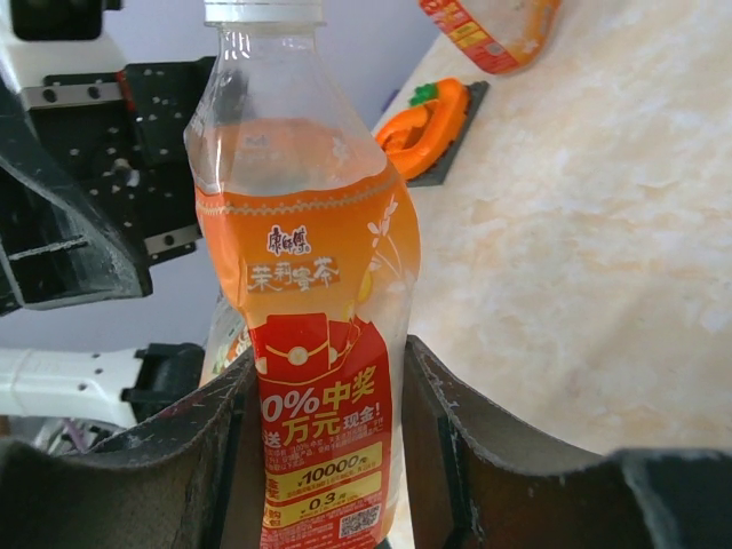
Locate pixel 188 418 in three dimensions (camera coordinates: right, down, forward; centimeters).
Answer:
(-3.1, 2.5, 8.4)

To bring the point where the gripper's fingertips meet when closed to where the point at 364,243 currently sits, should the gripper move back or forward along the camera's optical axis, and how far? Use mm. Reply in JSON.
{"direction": "back", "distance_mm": 28}

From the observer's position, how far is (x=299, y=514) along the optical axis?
0.130 meters

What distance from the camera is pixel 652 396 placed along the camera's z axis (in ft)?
0.885

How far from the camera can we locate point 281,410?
120mm

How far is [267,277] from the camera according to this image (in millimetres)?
115

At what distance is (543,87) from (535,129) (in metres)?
0.053

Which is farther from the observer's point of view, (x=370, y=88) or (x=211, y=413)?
(x=370, y=88)

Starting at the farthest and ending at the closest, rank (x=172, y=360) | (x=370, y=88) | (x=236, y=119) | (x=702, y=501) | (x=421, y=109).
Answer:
(x=370, y=88)
(x=421, y=109)
(x=172, y=360)
(x=236, y=119)
(x=702, y=501)

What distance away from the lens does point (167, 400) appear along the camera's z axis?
1.463 ft

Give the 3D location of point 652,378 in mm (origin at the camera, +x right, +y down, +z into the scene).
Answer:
(158, 57, 274)

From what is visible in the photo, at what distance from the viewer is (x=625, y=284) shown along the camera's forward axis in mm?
313

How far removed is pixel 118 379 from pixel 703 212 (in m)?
0.473

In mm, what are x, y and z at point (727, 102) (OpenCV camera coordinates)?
(231, -110, 320)

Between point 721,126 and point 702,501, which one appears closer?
point 702,501

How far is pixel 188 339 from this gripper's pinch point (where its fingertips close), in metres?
0.722

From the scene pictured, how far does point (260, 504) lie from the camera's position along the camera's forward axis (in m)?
0.109

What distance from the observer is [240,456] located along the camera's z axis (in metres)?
0.088

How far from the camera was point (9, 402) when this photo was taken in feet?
1.438

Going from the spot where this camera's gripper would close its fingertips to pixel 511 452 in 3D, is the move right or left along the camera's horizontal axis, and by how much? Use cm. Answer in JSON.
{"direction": "right", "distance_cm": 2.8}

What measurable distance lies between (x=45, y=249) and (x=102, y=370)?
0.957 ft

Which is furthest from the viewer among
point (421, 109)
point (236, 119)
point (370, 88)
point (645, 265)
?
point (370, 88)

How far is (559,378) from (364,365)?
0.229m

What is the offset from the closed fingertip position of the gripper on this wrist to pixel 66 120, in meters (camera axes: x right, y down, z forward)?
(-0.127, -0.091, 0.070)

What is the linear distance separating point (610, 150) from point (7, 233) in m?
0.380

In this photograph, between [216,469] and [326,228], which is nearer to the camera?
[216,469]
